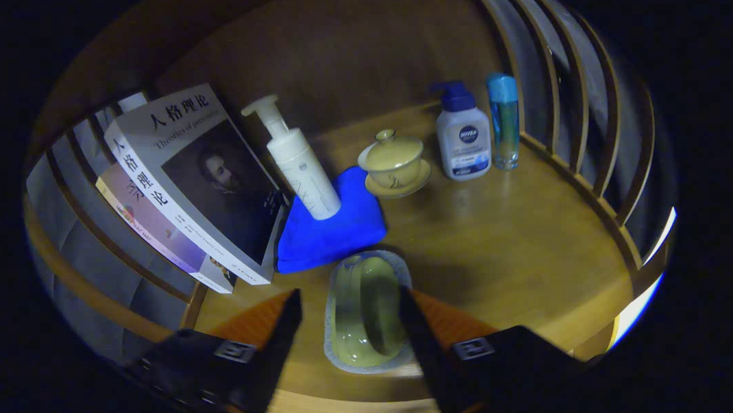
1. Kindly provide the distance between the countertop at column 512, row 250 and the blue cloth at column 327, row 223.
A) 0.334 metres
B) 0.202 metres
B) 0.202 metres
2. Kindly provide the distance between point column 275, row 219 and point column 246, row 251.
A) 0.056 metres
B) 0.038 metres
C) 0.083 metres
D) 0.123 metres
C) 0.083 metres
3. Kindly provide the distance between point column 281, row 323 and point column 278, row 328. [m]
0.007 metres.
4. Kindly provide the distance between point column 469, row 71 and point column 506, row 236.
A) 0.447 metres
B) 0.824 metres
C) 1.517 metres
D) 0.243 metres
D) 0.243 metres
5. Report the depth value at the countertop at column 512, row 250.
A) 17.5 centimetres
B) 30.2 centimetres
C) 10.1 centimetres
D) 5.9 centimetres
A) 17.5 centimetres
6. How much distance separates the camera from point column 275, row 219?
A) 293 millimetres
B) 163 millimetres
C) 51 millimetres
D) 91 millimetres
A) 293 millimetres
